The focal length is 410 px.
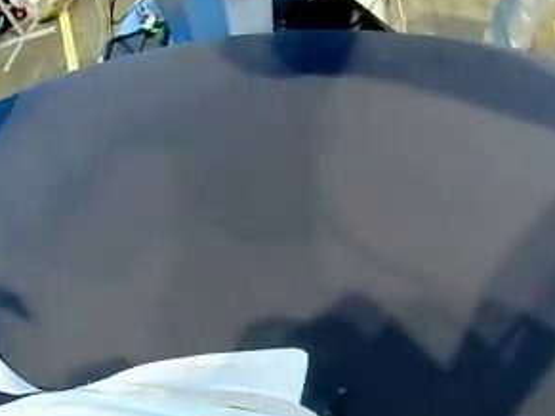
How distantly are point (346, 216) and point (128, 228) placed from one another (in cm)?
20.0

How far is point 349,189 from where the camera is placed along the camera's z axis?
13.94 inches

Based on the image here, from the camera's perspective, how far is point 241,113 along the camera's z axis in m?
0.396

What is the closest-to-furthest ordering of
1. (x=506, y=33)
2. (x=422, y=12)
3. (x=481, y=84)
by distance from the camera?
(x=481, y=84)
(x=506, y=33)
(x=422, y=12)

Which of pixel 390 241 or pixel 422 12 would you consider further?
pixel 422 12

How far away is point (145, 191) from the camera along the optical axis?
375 millimetres

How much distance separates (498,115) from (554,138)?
6.9 centimetres

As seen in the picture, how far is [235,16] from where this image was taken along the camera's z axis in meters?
0.750

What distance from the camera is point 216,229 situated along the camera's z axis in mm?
352

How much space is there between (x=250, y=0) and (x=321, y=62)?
0.434m

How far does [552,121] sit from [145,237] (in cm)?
43.6

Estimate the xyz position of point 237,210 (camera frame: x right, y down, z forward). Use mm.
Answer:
(-35, 2, 357)

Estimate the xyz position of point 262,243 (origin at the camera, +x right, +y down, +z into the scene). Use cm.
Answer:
(-1.3, 3.0, 34.3)

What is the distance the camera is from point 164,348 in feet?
1.045

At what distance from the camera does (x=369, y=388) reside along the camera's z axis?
289 mm

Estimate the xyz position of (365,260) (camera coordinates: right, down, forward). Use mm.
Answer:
(73, 43, 329)

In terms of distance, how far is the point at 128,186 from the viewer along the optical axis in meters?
0.380

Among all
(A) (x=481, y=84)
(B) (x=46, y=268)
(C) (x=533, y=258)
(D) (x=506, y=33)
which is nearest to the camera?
(C) (x=533, y=258)

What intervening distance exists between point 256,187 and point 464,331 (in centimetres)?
22.0

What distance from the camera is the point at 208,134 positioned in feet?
1.281

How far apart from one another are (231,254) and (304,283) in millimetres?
67

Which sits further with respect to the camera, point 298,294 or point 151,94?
point 151,94

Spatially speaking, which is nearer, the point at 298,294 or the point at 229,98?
the point at 298,294
